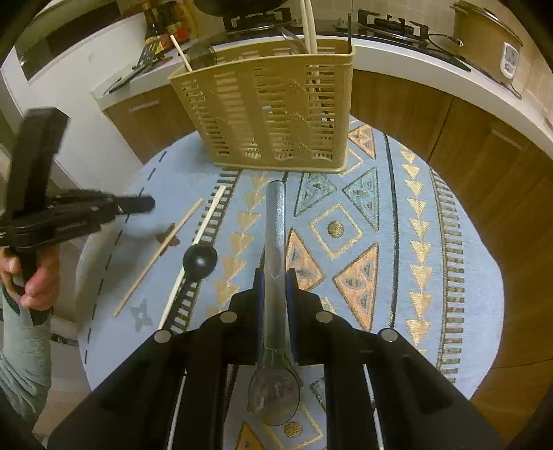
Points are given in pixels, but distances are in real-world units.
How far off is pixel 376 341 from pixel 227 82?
0.219m

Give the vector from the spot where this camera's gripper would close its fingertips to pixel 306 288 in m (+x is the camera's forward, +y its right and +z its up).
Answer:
(0.062, 0.028, -0.022)

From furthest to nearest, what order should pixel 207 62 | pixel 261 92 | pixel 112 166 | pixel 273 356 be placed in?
pixel 112 166 > pixel 207 62 > pixel 261 92 > pixel 273 356

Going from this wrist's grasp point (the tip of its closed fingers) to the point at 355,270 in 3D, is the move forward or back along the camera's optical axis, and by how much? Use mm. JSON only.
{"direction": "forward", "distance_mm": 61}

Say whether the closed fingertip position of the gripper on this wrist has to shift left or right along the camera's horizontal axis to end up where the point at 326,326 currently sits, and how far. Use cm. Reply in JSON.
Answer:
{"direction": "right", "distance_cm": 1.9}

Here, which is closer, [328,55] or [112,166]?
[328,55]

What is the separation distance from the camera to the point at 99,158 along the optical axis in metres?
0.530

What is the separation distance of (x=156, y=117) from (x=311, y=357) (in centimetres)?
69.1

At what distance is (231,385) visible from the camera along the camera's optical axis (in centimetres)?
15.5

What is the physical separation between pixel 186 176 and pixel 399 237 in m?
0.295

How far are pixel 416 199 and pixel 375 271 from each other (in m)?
0.108

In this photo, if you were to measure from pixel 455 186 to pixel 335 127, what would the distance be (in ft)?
1.775

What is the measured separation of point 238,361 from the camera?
6.5 centimetres

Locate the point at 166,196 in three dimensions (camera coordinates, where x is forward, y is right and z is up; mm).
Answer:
(283, -162, 43)

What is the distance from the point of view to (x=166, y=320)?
0.638ft

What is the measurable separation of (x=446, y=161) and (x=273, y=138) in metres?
0.493

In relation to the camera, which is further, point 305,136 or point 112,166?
point 112,166

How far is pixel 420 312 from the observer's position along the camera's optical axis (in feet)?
0.514

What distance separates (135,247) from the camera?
24.9 cm

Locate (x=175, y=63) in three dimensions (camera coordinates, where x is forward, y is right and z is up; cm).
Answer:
(33.8, -22.6, 36.8)

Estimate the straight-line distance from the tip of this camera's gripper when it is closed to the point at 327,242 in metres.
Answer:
0.096

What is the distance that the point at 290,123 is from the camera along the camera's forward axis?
19.8cm

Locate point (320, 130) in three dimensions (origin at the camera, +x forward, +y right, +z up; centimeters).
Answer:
(20.0, 4.6, 9.7)

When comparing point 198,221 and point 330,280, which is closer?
point 330,280

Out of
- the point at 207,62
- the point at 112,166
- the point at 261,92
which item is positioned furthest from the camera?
the point at 112,166

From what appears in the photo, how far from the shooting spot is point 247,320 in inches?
3.19

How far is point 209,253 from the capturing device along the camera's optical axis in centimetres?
21.9
